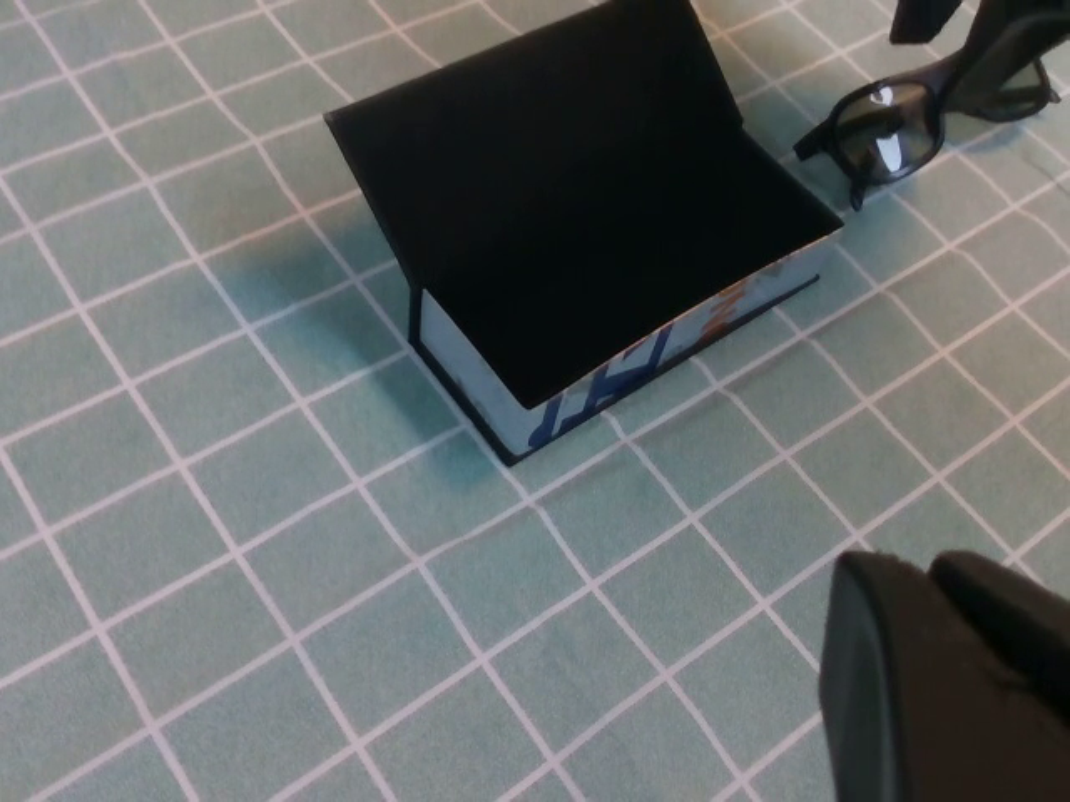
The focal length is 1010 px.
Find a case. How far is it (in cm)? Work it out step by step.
Location: (585, 219)
Edges: (484, 52), (675, 365)
Apparent span = √((675 - 484)² + (365 - 52)²) = 367 px
Real span ≈ 13.0 cm
Depth = focal length × real span / apparent span = 1010 × 13.0 / 367 = 35.8 cm
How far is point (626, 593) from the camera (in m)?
0.335
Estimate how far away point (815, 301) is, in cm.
40.5
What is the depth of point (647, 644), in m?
0.328
